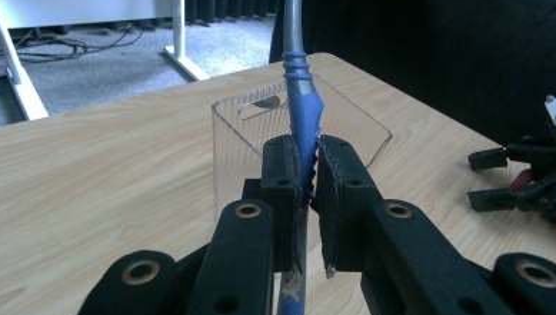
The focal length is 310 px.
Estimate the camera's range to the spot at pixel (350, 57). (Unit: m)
1.498

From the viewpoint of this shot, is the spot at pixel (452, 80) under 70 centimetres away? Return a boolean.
false

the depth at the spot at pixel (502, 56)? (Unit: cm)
106.0

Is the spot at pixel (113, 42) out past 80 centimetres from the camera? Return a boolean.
true

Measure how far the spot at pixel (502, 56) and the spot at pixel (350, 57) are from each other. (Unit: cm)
62.2

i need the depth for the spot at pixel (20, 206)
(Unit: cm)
25.4

